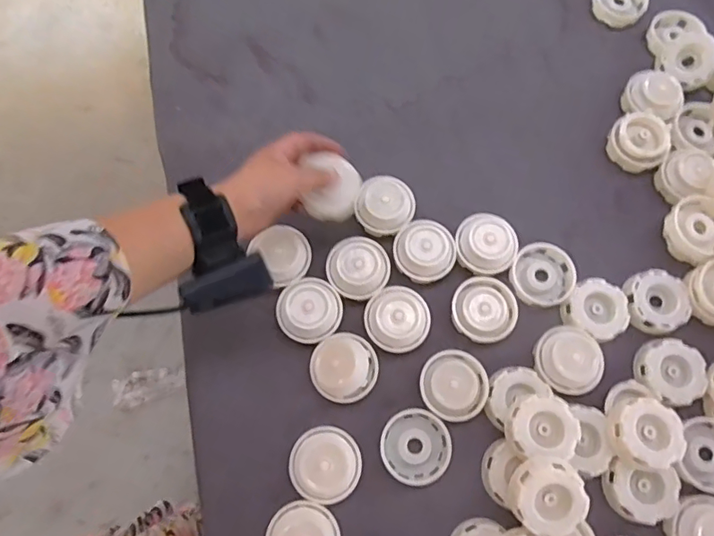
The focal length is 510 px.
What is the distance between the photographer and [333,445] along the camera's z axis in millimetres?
476

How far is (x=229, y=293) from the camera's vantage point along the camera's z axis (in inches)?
17.06

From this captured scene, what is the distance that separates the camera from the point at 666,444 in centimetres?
47.6

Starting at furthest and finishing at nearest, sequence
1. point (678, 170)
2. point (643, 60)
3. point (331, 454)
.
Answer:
point (643, 60), point (678, 170), point (331, 454)

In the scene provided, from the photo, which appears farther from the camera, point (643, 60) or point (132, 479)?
point (132, 479)

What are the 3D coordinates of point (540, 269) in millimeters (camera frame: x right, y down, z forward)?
(201, 1, 558)

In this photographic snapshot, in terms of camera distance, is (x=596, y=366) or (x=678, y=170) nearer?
(x=596, y=366)

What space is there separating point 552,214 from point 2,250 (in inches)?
21.43

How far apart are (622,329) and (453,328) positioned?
17.3cm

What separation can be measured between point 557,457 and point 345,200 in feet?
1.034

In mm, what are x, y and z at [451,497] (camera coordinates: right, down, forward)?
(92, 223, 495)

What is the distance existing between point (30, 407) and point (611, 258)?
22.77 inches

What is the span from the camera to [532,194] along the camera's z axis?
0.622m

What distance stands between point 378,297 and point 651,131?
0.382 m

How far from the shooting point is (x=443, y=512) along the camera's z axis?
49.2cm

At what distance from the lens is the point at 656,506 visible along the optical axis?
481 millimetres

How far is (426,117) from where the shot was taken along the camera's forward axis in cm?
65.1

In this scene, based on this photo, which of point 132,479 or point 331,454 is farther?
point 132,479

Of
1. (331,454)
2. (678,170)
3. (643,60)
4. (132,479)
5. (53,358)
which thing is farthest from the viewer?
(132,479)

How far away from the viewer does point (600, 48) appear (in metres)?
0.677

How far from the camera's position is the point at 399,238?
55.7 centimetres

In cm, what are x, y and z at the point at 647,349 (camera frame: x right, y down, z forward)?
(30.5, 8.5, 53.4)

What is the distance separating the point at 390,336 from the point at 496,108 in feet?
1.143
